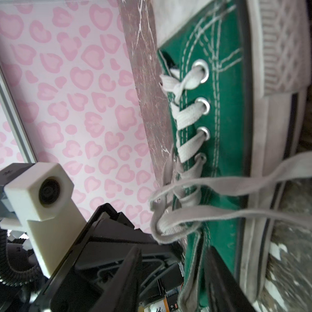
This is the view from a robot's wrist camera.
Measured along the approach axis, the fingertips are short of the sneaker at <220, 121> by 2.5 centimetres.
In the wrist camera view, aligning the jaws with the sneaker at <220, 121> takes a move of 2.6 centimetres right and 6.2 centimetres up.
